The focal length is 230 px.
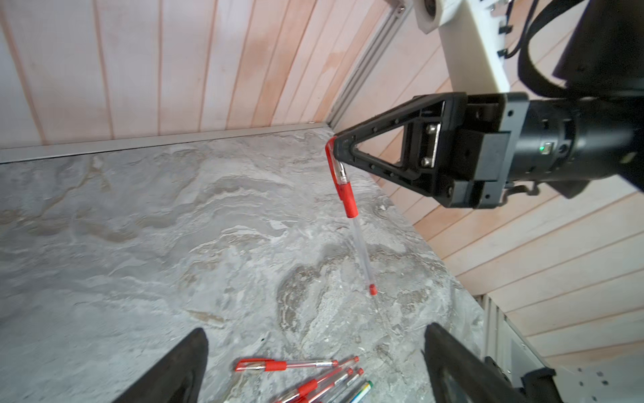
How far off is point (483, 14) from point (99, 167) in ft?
1.47

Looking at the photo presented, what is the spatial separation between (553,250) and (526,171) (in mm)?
614

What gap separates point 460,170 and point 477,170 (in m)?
0.01

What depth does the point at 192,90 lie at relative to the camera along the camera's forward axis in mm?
403

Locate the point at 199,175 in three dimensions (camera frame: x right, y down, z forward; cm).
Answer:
(-20.4, -5.0, 39.4)

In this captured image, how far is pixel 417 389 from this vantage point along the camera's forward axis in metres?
0.38

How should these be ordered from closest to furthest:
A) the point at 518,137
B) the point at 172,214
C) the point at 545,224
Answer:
the point at 518,137, the point at 172,214, the point at 545,224

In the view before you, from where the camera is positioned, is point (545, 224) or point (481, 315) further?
point (481, 315)

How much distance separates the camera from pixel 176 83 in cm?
37.6

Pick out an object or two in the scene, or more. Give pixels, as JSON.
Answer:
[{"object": "held pen", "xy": [347, 200]}]

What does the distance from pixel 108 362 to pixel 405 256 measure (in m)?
0.55

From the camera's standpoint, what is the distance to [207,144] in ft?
1.45

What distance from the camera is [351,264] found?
18.14 inches

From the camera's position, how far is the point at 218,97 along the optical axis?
44.6 cm

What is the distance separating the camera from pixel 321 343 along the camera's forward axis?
343mm

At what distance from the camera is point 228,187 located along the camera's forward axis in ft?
1.35

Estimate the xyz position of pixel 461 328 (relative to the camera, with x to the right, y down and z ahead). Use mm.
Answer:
(339, 269, 527)

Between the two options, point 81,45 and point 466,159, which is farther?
point 81,45
